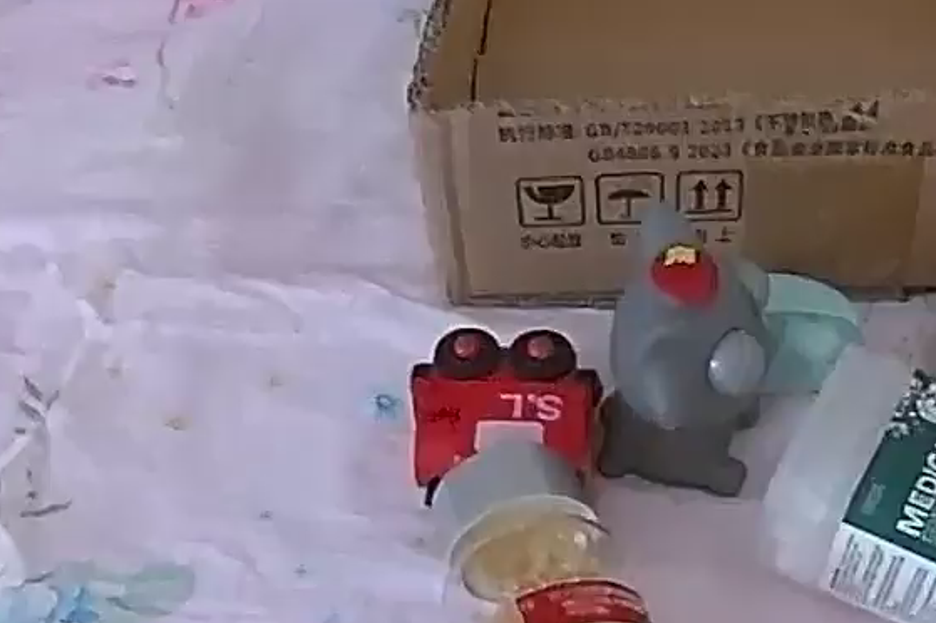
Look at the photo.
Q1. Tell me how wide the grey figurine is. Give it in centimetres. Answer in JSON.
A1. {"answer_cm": 4.1}

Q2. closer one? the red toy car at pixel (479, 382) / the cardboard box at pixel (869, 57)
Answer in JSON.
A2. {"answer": "red toy car"}

